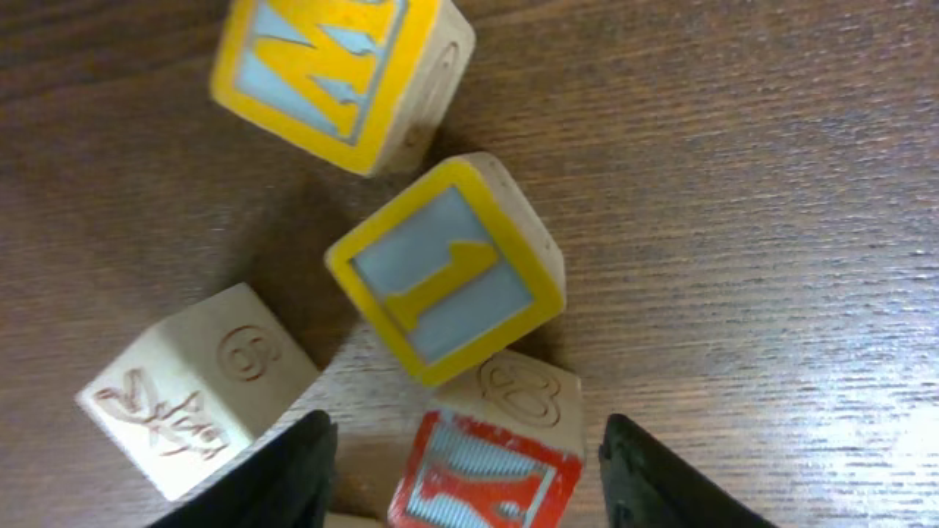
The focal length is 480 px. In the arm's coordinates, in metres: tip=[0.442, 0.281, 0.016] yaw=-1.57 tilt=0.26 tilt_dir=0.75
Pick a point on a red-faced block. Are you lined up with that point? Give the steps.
Red-faced block: at (496, 455)
Spot straight below the gripper: (464, 436)
Gap right in the picture ≈ 0.007 m
Gap up in the picture ≈ 0.002 m
Picture right, in the arm's axes = (cos(yaw), sin(yaw)) = (cos(-1.57), sin(-1.57)) = (0.001, -1.000)
Picture up, in the arm's axes = (-sin(yaw), cos(yaw)) = (1.000, 0.001)
Move = gap right · picture right + gap up · picture up = 0.007 · (0.001, -1.000) + 0.002 · (1.000, 0.001) = (0.002, -0.007) m
New position = tip + move = (0.442, 0.281) + (0.002, -0.007) = (0.444, 0.274) m
Length of the move = √(0.002² + (-0.007)²) = 0.007 m
Lined up (within 0.02 m)? 0.007 < 0.02, so yes
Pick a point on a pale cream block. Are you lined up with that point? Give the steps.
Pale cream block: at (203, 382)
Spot straight below the gripper: (464, 436)
Gap right in the picture ≈ -0.053 m
Gap up in the picture ≈ 0.009 m
Picture right, in the arm's axes = (cos(yaw), sin(yaw)) = (cos(-1.57), sin(-1.57)) = (0.001, -1.000)
Picture up, in the arm's axes = (-sin(yaw), cos(yaw)) = (1.000, 0.001)
Move = gap right · picture right + gap up · picture up = -0.053 · (0.001, -1.000) + 0.009 · (1.000, 0.001) = (0.009, 0.053) m
New position = tip + move = (0.442, 0.281) + (0.009, 0.053) = (0.451, 0.334) m
Length of the move = √(0.009² + 0.053²) = 0.054 m
Lined up (within 0.02 m)? 0.054 ≥ 0.02, so no
